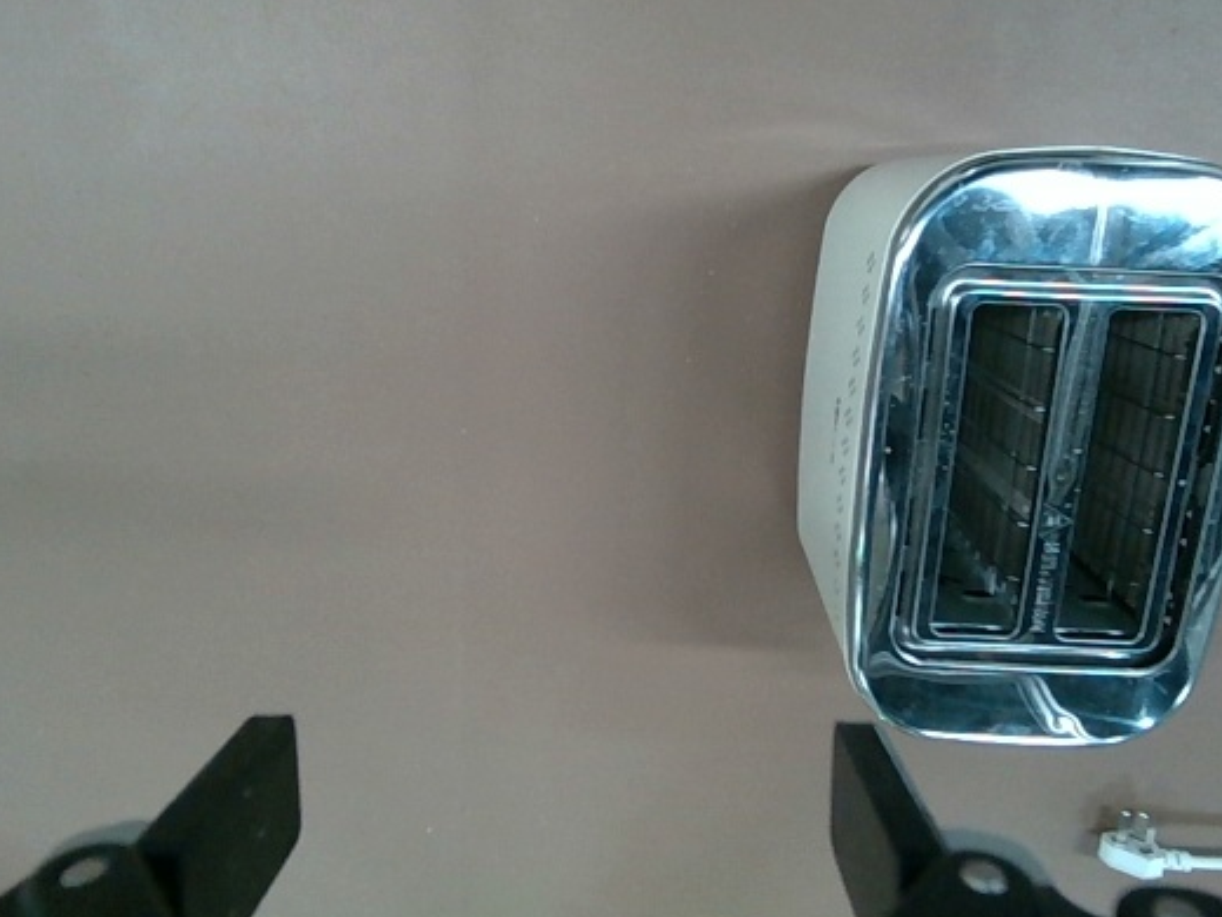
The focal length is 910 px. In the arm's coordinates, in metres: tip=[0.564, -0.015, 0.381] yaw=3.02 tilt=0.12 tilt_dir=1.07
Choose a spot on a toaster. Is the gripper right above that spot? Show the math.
Toaster: at (1042, 323)
Going straight down, the gripper lands at: (637, 366)
Error right in the picture ≈ 0.168 m
Error up in the picture ≈ 0.046 m
Picture right, in the arm's axes = (cos(yaw), sin(yaw)) = (cos(3.02), sin(3.02)) = (-0.993, 0.121)
Picture up, in the arm's axes = (-sin(yaw), cos(yaw)) = (-0.121, -0.993)
Move = error right · picture right + error up · picture up = 0.168 · (-0.993, 0.121) + 0.046 · (-0.121, -0.993) = (-0.172, -0.025) m
New position = tip + move = (0.564, -0.015) + (-0.172, -0.025) = (0.392, -0.040) m
Distance to move = √((-0.172)² + (-0.025)²) = 0.174 m
Lined up (within 0.02 m)? 0.174 ≥ 0.02, so no
